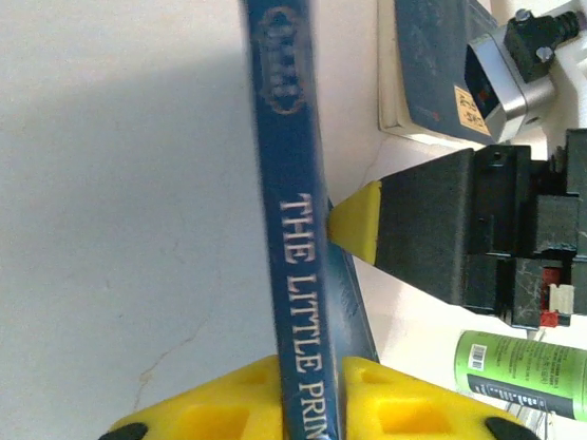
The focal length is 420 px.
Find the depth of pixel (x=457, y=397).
approximately 6.9 centimeters
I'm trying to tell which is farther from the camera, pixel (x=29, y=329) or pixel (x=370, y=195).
pixel (x=370, y=195)
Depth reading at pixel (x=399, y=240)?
approximately 15.5 centimeters
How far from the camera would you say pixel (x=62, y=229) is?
approximately 12.5 centimeters
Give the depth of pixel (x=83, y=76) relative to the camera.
approximately 12.9 centimeters
